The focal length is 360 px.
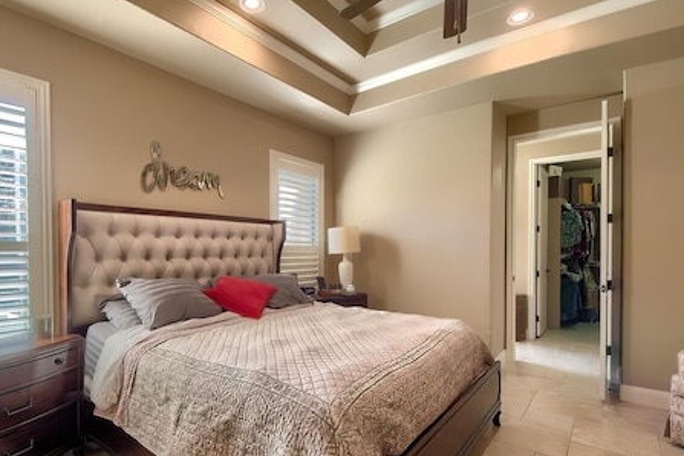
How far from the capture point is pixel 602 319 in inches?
130

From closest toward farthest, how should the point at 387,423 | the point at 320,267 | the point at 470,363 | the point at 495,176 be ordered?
the point at 387,423 → the point at 470,363 → the point at 495,176 → the point at 320,267

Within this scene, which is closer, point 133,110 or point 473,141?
point 133,110

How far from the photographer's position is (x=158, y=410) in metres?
1.54

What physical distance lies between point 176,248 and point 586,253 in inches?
269

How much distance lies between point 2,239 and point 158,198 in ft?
3.62

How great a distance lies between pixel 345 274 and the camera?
4.26 meters

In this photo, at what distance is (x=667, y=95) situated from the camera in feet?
10.8

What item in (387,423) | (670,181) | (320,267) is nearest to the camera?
(387,423)

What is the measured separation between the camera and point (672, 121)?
130 inches

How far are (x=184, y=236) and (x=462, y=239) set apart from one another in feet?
9.09

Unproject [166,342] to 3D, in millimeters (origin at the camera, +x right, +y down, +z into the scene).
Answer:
(-945, 610, 1796)

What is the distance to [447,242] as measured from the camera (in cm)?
408

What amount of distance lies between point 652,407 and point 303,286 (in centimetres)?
314

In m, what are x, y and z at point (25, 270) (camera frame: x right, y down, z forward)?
(-2.04, 0.27, 2.07)

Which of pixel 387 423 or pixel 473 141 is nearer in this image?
pixel 387 423

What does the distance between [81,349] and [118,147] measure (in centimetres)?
151

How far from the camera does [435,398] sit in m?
1.77

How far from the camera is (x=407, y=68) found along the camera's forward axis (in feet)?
12.1

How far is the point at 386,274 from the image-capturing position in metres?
4.45

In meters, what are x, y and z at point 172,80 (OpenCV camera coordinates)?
(-1.48, -1.26, 3.04)

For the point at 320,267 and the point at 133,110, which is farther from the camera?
the point at 320,267

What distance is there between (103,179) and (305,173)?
93.8 inches
